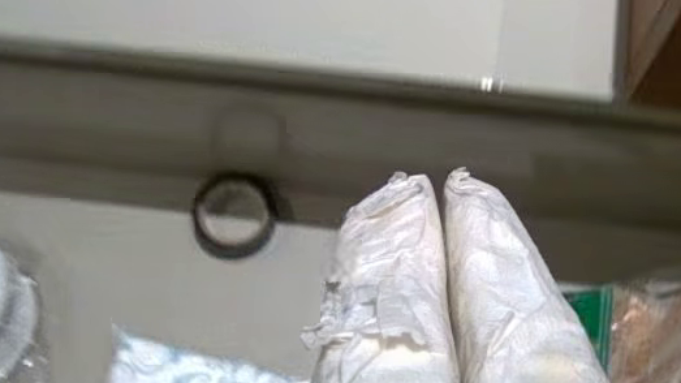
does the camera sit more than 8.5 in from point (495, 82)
Yes
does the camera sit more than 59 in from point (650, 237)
No
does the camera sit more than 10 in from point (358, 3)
Yes
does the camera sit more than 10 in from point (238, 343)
Yes
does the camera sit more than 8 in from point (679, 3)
Yes
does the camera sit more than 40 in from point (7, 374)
No
